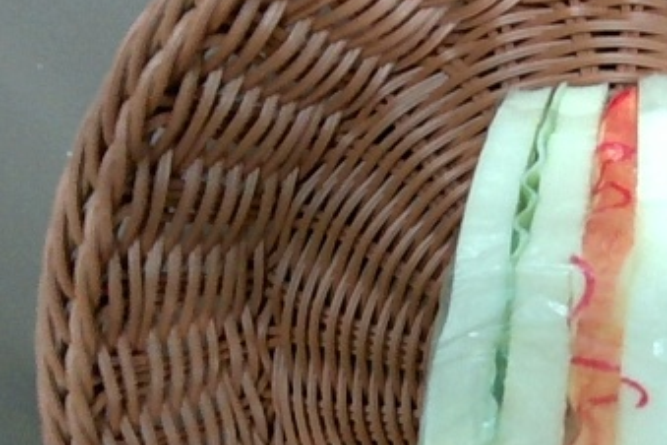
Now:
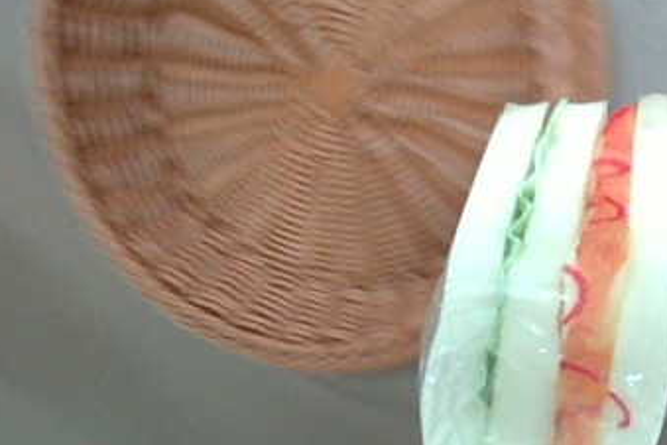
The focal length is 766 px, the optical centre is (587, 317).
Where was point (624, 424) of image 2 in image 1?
moved
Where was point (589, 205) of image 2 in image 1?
moved
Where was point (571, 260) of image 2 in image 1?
moved
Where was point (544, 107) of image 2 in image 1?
moved
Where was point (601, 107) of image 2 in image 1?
moved
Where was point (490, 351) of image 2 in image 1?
moved
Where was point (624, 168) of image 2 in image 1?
moved
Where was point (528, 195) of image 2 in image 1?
moved
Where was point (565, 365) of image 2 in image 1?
moved
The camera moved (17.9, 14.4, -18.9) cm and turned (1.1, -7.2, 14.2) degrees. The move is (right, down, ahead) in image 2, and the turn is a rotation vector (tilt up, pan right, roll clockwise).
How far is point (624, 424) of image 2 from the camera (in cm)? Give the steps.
Match in image 1: it moved, so can't triangulate
Depth ≈ 15.1 cm
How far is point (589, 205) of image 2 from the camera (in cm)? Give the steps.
Match in image 1: it moved, so can't triangulate
Depth ≈ 17.3 cm
